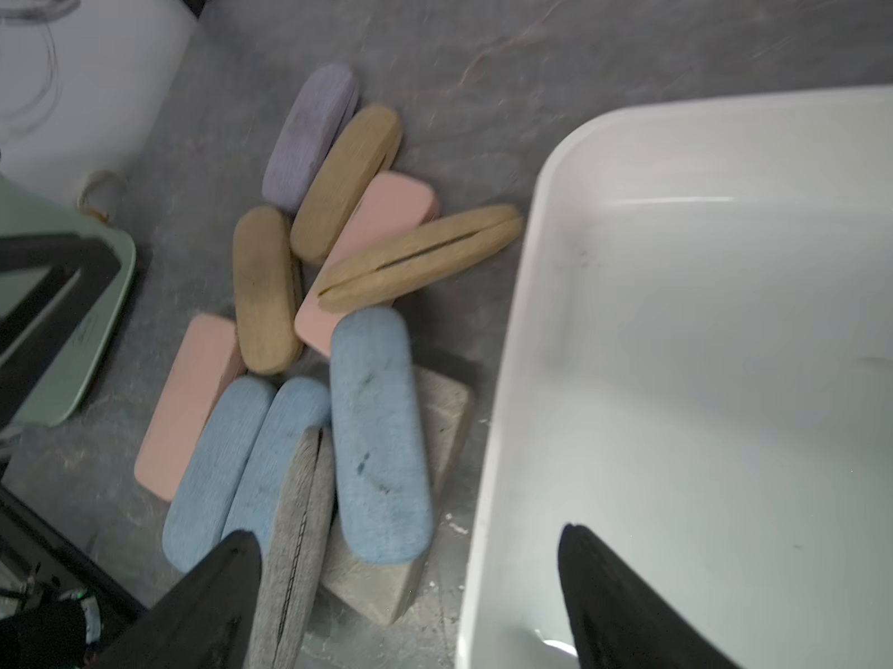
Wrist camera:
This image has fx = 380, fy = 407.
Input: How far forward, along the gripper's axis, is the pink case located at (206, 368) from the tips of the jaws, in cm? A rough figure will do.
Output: Approximately 24 centimetres
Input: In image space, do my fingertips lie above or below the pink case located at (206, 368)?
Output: Below
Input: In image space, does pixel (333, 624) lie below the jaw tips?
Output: Yes
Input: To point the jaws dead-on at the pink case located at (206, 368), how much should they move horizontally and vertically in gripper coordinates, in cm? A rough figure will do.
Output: 20 centimetres to the left; 10 centimetres down
